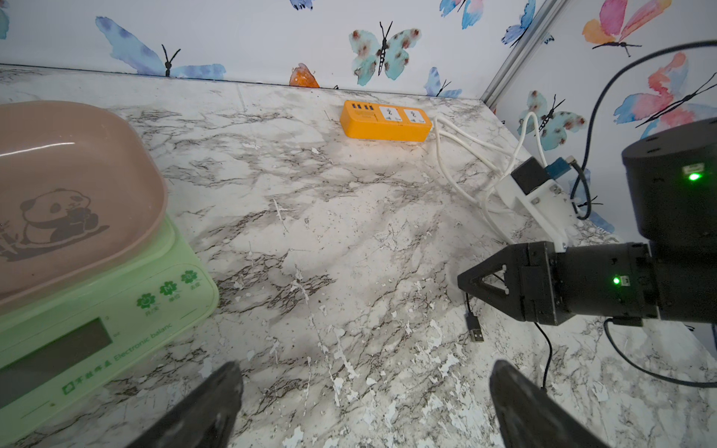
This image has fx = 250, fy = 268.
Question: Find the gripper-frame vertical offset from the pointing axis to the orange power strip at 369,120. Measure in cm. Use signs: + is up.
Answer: 5.1

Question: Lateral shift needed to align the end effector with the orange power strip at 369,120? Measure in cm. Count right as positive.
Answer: 1.3

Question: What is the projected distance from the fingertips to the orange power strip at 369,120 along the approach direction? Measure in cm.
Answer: 35.8

